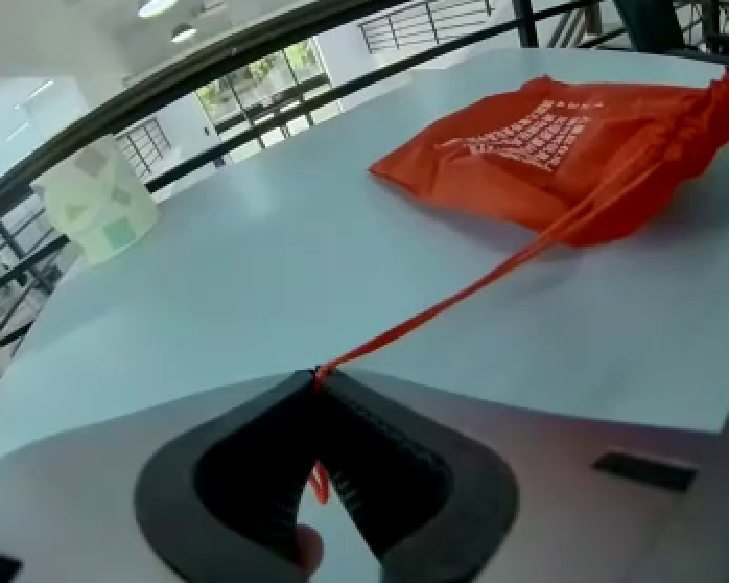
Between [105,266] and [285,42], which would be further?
[285,42]

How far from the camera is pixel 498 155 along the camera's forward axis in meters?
0.221

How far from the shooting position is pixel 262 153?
0.589m

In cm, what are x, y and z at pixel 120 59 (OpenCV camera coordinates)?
(-429.2, -397.5, 351.5)

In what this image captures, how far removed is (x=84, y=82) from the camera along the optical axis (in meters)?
2.706

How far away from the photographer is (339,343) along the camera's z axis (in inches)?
8.33

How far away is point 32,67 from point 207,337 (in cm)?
435.3

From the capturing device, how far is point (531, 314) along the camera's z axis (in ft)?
0.609

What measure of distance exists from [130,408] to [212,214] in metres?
0.311

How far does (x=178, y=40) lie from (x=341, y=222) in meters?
6.238

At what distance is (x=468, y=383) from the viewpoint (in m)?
0.171

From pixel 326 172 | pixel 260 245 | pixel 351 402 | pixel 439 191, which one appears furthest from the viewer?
pixel 326 172

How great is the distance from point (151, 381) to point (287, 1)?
259.95 inches

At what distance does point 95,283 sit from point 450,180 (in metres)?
0.504

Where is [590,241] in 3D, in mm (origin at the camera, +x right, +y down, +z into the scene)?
(147, -26, 188)

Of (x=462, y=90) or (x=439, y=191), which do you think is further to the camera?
(x=462, y=90)

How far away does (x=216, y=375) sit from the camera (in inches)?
8.52

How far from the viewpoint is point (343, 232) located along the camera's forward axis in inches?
11.71

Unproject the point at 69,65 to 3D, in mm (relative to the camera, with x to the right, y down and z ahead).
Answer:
(-3856, -2812, 2309)

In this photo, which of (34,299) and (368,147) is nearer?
(368,147)

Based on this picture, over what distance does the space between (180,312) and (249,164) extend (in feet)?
1.296

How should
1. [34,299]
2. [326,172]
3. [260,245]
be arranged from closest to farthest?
[260,245] → [326,172] → [34,299]

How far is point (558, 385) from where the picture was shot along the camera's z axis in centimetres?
15.5
